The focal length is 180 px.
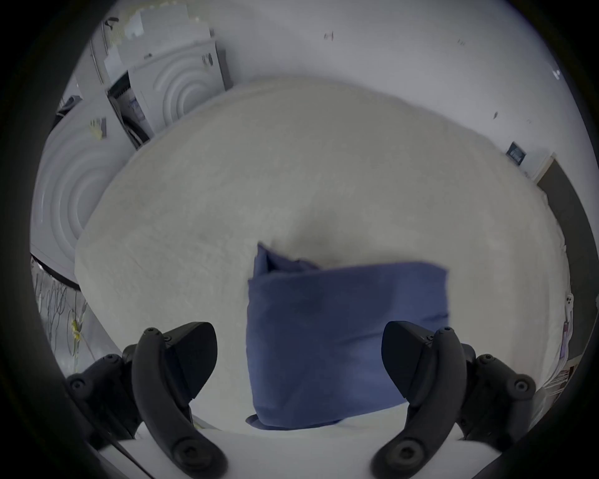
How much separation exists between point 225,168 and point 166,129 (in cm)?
46.2

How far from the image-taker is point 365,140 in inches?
13.57

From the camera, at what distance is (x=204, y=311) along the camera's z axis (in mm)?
194

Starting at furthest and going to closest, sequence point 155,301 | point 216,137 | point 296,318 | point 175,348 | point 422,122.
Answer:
1. point 422,122
2. point 216,137
3. point 155,301
4. point 296,318
5. point 175,348

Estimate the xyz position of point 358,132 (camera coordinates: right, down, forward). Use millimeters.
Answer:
(141, -260, 361)

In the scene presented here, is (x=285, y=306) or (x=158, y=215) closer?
(x=285, y=306)

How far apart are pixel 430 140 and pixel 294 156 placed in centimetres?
41.9

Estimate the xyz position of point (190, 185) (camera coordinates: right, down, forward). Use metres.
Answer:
(-0.212, -0.106, 0.291)

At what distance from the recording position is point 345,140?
0.341 m

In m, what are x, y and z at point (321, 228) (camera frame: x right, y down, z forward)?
(0.030, -0.017, 0.247)

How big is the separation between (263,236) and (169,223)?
7.01 inches

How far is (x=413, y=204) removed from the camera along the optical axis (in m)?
0.263

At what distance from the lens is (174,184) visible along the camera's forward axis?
297mm

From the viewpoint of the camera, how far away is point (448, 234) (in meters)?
0.235

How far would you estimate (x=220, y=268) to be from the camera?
22.0cm

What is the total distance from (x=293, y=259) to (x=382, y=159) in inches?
10.75

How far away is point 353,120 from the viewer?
15.48 inches

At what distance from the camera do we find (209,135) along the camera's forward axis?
0.378 metres

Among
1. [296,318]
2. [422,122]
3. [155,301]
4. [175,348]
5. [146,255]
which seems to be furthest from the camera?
[422,122]

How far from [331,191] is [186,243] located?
0.796ft

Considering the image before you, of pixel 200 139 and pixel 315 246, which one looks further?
pixel 200 139

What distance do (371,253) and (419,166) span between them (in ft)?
0.841

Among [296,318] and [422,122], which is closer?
[296,318]
